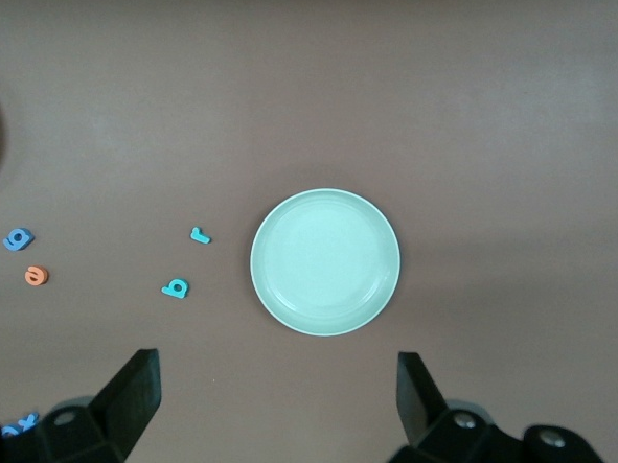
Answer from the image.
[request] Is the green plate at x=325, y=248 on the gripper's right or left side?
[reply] right
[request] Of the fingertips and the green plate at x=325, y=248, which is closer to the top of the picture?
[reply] the green plate at x=325, y=248
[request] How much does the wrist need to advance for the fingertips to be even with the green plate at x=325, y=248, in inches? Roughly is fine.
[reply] 15 inches
